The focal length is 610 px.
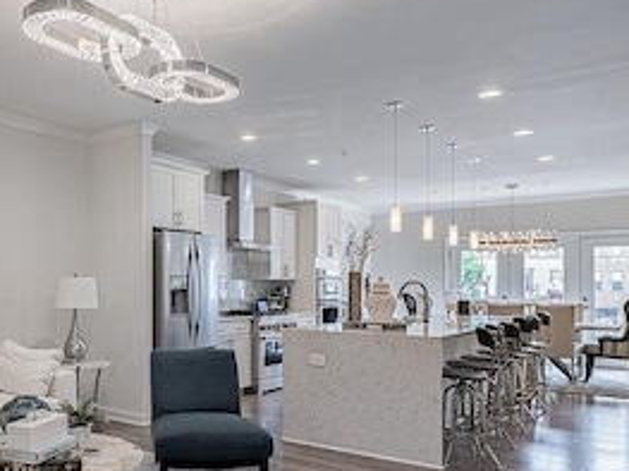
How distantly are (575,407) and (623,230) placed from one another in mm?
4763

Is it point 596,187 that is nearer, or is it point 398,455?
point 398,455

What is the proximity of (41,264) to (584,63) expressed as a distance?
14.4 feet

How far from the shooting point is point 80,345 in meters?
4.89

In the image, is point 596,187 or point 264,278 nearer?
point 264,278

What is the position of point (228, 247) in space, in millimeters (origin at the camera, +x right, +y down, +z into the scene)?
(-1142, 162, 7709)

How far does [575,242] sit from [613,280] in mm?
811

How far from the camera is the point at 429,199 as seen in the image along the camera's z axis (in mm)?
10993

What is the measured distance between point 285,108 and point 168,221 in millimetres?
1724

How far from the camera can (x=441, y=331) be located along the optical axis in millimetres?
5176

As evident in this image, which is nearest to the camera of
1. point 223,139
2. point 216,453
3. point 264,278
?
point 216,453

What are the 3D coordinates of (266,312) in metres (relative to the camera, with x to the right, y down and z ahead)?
(-0.70, 1.04, 8.22)

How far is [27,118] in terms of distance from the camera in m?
5.01

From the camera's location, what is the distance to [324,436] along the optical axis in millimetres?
4938

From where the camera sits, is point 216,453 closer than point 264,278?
Yes

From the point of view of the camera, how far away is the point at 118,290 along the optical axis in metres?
5.40

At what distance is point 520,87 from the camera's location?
5207 mm

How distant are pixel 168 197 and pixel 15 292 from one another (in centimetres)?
191

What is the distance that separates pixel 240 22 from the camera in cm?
355

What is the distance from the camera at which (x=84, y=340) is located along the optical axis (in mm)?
5394

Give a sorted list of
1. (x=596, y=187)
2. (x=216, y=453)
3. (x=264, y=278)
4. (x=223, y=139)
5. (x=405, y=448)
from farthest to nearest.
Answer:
(x=596, y=187) > (x=264, y=278) > (x=223, y=139) > (x=405, y=448) > (x=216, y=453)

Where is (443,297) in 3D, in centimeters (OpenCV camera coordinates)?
(215, 119, 1209)

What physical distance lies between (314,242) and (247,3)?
596cm
